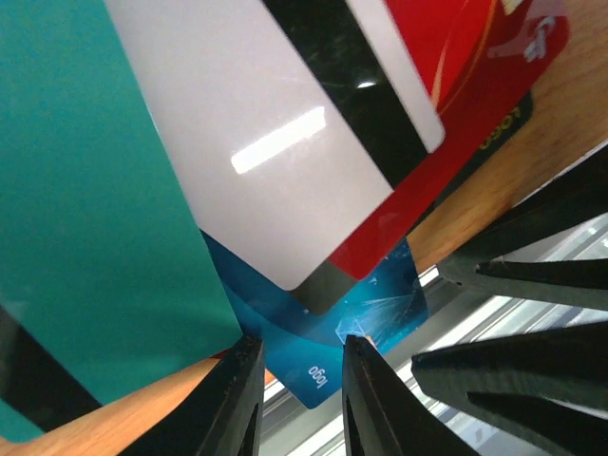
The spot at pixel <214, 105> appears at a camera distance of 0.062 metres.
The image puts the spot at pixel <554, 74> at a depth of 0.103 metres.
Looking at the spot at pixel <384, 238> and the spot at pixel <28, 291>, what sits nearer the lens is the spot at pixel <28, 291>.
In camera coordinates, the spot at pixel <49, 233> has a depth of 0.060 metres.
The spot at pixel <406, 182> is at a depth of 0.092 metres.
Measured from the camera, the spot at pixel <416, 64> is 0.077 metres away.
